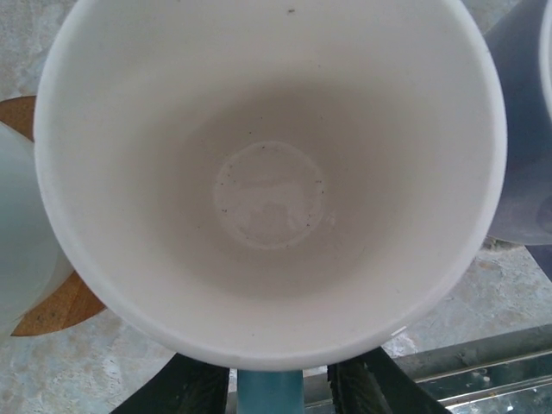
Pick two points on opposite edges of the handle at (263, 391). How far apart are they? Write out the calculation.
Actual span ~ 1.5 cm
Edges: (237, 391), (303, 391)
Span in the image = 303 - 237 = 66 px
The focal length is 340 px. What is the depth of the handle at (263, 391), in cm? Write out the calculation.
Depth = focal length * actual span / span in the image = 340 * 1.5 / 66 = 7.7 cm
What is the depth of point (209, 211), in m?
0.135
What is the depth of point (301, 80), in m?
0.109
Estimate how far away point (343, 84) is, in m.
0.101
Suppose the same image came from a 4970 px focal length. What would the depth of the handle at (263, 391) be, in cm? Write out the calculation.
Depth = focal length * actual span / span in the image = 4970 * 1.5 / 66 = 113.0 cm
